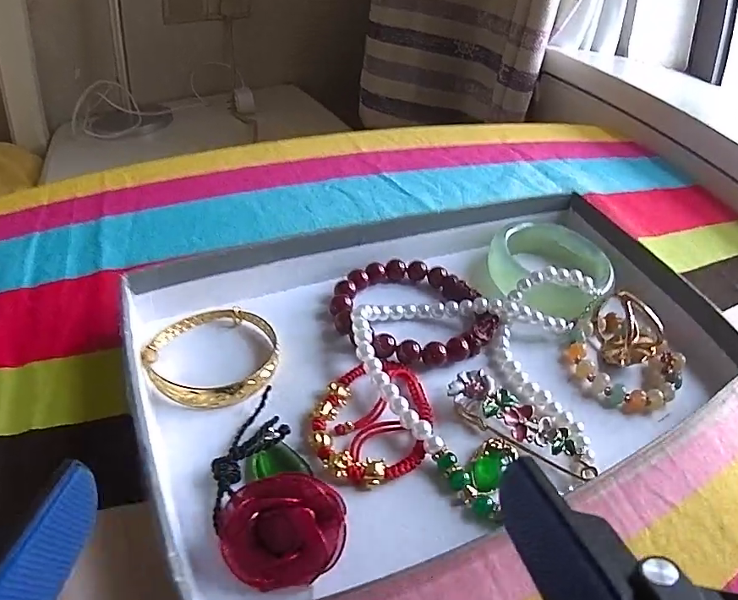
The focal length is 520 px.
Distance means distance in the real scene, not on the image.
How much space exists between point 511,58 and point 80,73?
30.50 inches

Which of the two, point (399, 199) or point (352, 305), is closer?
point (352, 305)

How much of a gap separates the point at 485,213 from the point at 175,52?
2.811 ft

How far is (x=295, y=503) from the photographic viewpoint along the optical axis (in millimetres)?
154

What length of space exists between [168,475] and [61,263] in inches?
6.93

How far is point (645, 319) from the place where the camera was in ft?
0.93

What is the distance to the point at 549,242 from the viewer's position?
0.32 m

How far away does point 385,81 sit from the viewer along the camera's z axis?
2.672 ft

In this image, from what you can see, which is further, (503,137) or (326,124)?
(326,124)

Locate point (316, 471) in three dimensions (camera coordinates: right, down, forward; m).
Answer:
(-0.019, 0.065, 0.190)

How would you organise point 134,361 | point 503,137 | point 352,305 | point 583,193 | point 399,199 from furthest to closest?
point 503,137 → point 583,193 → point 399,199 → point 352,305 → point 134,361

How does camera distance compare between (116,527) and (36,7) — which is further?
(36,7)

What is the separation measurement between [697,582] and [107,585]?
23.0 cm

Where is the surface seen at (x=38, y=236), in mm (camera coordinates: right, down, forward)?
(-221, -46, 300)

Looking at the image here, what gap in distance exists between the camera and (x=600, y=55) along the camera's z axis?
2.240ft

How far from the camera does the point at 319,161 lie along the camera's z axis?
15.93 inches

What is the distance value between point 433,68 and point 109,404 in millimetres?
750

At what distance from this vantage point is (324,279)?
0.906 ft

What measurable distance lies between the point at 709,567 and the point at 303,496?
0.583 ft

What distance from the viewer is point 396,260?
0.929 feet

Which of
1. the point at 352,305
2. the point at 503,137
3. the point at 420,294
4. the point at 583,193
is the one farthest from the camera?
the point at 503,137

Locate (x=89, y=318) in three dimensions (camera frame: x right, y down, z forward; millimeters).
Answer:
(-146, 9, 245)

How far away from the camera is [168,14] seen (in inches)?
33.26
